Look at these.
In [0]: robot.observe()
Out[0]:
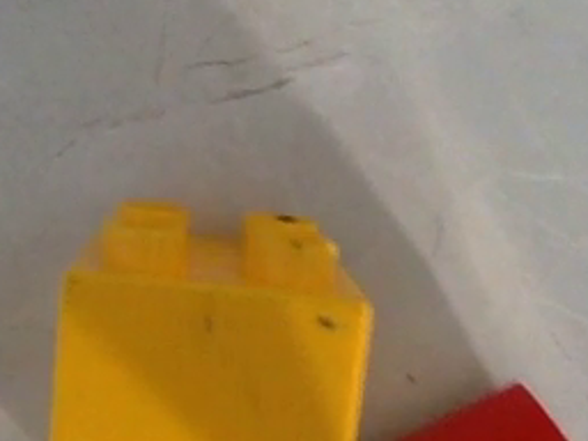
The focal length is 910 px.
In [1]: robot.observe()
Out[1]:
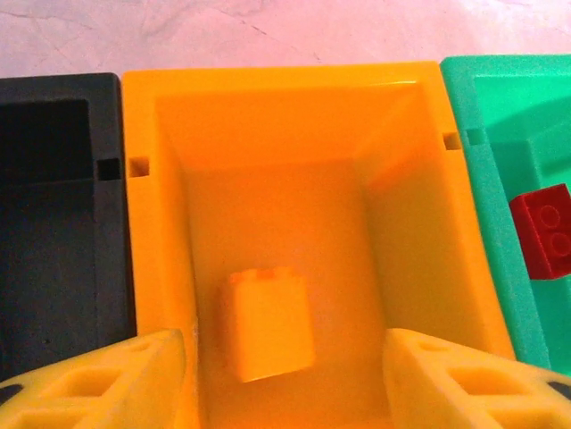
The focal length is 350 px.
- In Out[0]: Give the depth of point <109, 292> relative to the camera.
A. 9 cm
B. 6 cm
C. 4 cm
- A
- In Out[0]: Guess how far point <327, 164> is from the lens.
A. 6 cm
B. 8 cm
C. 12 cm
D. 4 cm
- C
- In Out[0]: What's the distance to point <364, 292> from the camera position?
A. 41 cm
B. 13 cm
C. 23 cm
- B
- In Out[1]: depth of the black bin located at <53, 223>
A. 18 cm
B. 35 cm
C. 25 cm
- A
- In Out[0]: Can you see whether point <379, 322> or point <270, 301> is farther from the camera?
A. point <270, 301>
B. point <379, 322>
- B
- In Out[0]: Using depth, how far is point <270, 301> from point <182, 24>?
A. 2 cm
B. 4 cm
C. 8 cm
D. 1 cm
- B
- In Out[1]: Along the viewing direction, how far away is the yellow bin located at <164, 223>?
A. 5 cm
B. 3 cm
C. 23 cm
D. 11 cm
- D
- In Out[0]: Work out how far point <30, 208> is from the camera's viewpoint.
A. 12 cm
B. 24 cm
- A
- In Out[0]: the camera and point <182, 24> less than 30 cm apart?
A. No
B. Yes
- B
